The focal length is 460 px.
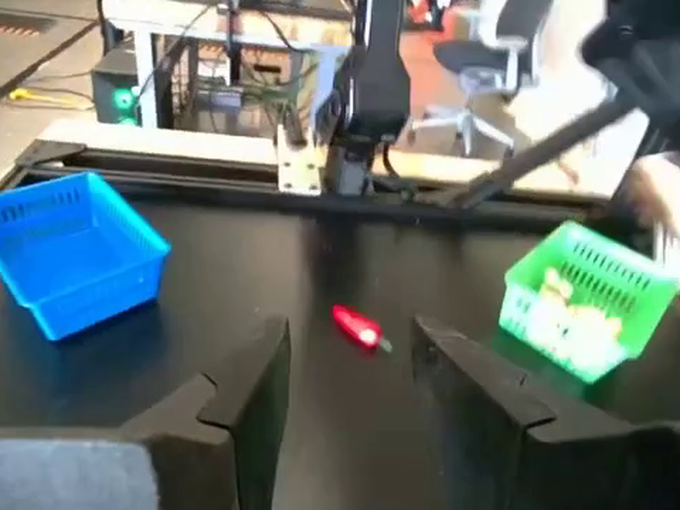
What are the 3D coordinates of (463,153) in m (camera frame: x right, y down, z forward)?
(0.746, -0.613, 2.830)

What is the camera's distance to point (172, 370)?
1.116 feet

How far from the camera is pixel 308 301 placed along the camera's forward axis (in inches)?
16.70

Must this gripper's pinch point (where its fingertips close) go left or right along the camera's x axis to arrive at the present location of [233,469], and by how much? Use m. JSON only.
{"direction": "left", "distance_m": 0.017}

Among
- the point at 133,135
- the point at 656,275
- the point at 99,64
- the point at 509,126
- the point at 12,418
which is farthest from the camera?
the point at 509,126

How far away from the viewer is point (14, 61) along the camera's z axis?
291.6cm

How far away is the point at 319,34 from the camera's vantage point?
142.4cm

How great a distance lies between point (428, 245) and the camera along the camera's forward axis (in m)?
0.525

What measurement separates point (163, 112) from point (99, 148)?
3.905 feet

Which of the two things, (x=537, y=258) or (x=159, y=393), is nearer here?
(x=159, y=393)

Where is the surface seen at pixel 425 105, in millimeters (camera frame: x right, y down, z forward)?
(563, -989, 3078)

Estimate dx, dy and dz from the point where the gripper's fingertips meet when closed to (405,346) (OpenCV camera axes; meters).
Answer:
(0.053, 0.059, 0.290)

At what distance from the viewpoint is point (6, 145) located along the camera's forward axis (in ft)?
6.979

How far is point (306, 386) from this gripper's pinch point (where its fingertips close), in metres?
0.255

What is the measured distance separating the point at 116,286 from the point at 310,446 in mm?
189

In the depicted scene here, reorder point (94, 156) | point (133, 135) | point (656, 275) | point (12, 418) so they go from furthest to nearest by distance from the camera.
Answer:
point (133, 135) → point (94, 156) → point (656, 275) → point (12, 418)

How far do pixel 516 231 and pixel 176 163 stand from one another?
42.9 cm

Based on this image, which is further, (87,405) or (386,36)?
(386,36)

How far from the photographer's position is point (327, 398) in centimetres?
34.5

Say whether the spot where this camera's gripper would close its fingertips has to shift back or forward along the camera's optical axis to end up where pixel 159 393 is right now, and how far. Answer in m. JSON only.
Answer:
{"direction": "forward", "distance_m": 0.214}

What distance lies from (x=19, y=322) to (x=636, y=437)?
420 millimetres

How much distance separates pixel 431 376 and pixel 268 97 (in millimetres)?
2557

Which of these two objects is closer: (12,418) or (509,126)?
(12,418)

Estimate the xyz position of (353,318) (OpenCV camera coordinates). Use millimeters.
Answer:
(11, 55, 399)

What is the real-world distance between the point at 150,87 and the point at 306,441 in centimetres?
143.0

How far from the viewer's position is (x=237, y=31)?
4.386 ft

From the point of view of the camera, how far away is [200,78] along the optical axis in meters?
2.368
